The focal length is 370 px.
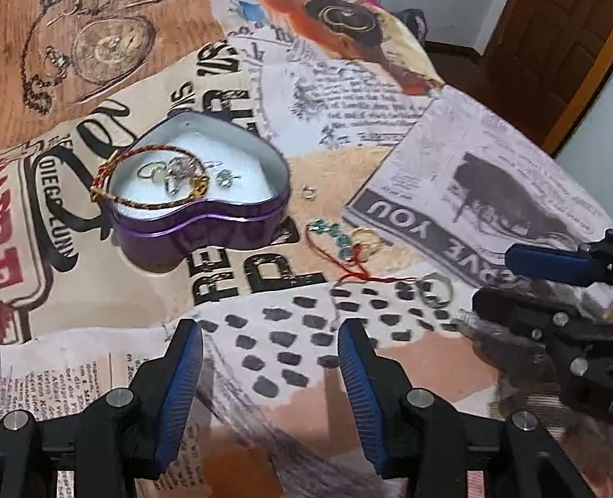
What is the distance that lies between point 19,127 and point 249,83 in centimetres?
33.4

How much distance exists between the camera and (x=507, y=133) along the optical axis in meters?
0.33

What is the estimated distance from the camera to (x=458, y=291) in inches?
8.00

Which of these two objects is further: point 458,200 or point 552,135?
point 552,135

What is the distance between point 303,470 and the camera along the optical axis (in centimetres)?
12.1

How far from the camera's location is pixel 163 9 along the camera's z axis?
425 mm

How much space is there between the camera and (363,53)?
0.57m

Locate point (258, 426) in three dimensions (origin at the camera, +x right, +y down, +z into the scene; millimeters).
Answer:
(-18, 71, 133)

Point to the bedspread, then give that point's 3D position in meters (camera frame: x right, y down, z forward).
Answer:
(36, 379), at (-0.128, 0.065, 0.132)

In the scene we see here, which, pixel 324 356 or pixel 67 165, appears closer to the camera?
pixel 324 356

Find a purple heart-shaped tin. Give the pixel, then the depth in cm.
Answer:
(199, 206), 17.3 cm

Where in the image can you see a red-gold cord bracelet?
(129, 164)

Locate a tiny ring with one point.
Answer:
(308, 193)

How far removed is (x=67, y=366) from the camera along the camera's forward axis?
0.14 meters

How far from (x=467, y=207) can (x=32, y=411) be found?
0.30 m

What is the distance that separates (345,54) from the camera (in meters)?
0.56

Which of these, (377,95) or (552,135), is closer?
(377,95)

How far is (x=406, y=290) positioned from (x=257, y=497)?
0.14m

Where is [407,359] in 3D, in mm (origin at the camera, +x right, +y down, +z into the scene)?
(49, 52, 164)

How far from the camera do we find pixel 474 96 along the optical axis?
5.452ft

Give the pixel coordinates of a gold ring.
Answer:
[368,238]

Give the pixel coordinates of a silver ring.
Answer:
(436, 291)

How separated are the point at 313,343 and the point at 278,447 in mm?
53
